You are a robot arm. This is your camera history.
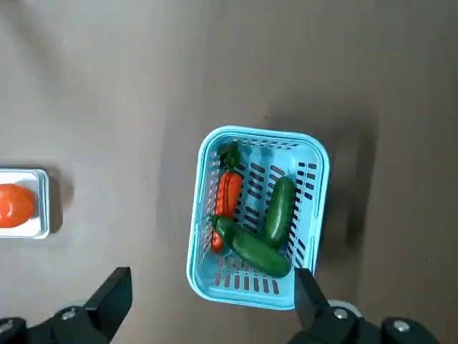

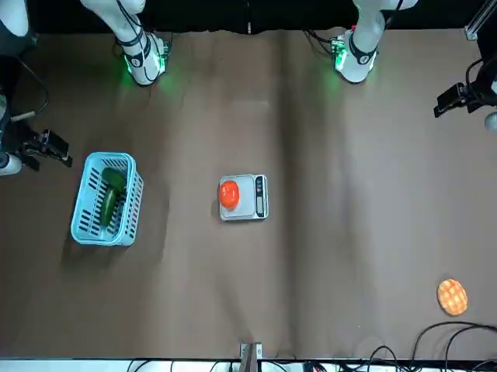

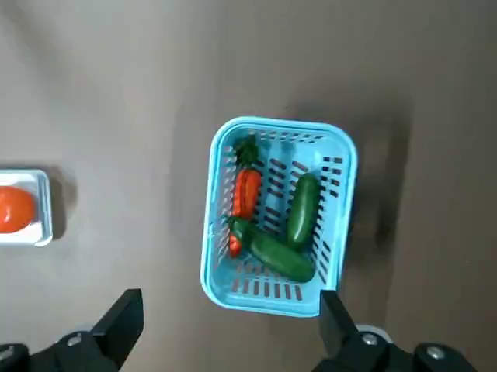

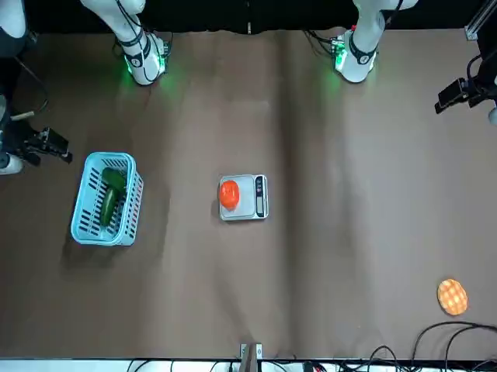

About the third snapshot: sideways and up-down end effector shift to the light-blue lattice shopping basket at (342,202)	right: 13.8 centimeters / up: 0.2 centimeters
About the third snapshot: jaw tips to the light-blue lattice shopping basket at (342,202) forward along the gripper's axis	26.7 centimeters
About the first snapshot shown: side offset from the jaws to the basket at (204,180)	left: 3.2 centimeters
